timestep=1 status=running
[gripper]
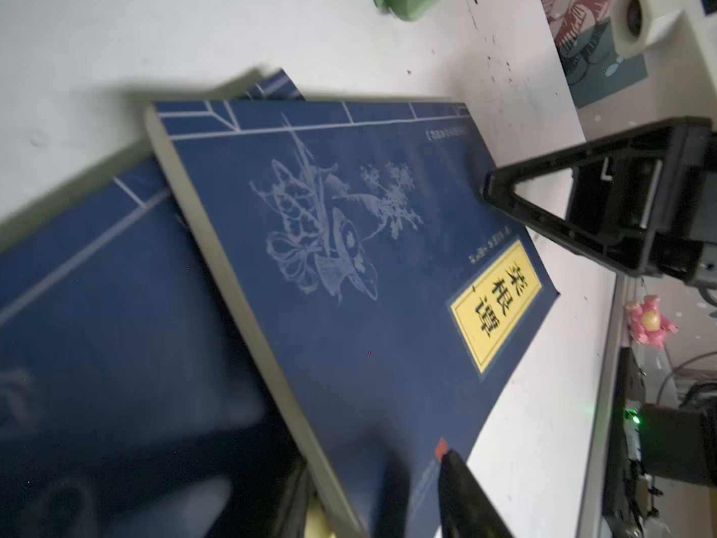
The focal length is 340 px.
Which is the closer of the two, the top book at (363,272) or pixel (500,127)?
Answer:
the top book at (363,272)
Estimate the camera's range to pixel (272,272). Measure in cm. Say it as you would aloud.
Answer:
nine centimetres
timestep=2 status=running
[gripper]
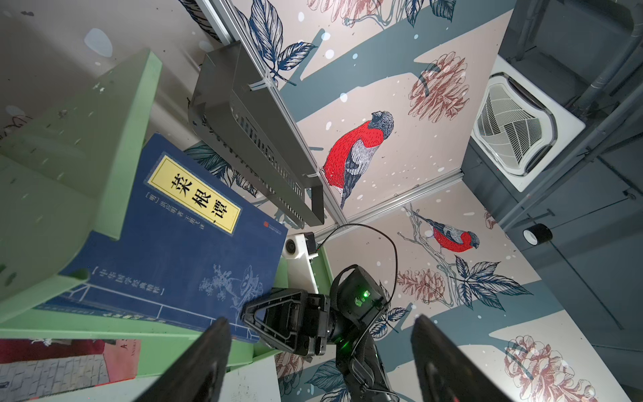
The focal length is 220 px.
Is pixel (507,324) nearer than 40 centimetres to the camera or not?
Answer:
no
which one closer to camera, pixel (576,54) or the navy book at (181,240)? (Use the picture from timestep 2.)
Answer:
the navy book at (181,240)
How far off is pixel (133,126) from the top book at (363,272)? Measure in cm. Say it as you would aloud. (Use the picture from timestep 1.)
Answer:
eight centimetres
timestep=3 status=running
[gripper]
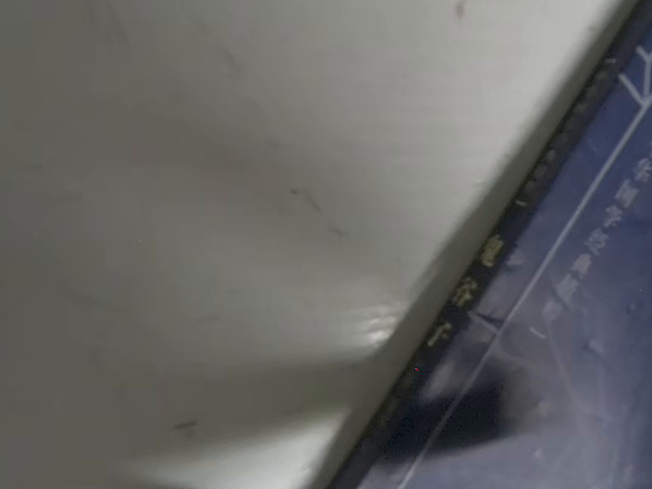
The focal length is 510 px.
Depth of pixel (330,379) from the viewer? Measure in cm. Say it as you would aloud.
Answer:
ten centimetres
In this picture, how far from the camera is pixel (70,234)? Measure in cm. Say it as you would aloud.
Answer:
eight centimetres
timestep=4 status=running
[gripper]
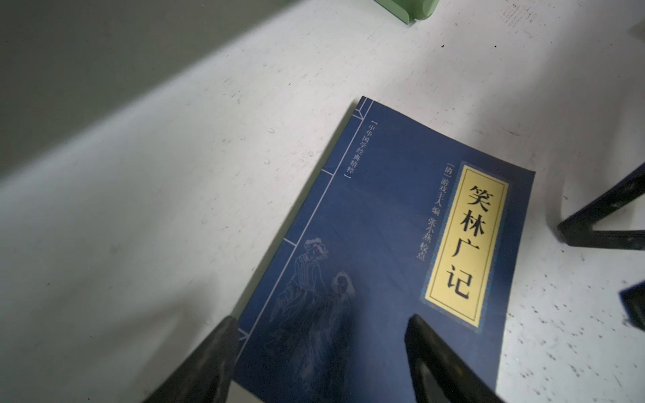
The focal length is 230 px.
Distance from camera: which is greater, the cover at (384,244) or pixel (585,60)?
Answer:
pixel (585,60)
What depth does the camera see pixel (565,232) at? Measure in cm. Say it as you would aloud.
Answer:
sixteen centimetres
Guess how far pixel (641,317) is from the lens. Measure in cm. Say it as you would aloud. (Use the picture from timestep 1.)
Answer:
forty-three centimetres
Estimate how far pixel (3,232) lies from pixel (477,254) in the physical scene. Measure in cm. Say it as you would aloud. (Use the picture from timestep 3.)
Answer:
seven centimetres
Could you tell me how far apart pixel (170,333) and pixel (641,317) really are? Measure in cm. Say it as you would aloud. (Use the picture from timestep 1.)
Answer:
fifty-four centimetres
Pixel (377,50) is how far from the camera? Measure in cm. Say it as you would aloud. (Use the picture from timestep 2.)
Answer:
forty-five centimetres
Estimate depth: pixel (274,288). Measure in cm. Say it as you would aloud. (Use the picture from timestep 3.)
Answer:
nine centimetres
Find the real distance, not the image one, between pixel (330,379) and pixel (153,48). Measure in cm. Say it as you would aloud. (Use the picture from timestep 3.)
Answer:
six centimetres
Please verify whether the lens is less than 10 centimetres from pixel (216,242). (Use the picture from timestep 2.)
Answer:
no
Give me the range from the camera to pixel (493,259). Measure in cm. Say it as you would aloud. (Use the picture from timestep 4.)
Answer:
fourteen centimetres
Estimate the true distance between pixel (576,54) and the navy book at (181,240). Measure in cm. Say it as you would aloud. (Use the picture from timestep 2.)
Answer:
two hundred sixty-five centimetres
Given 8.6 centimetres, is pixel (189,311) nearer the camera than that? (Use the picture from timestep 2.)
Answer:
no
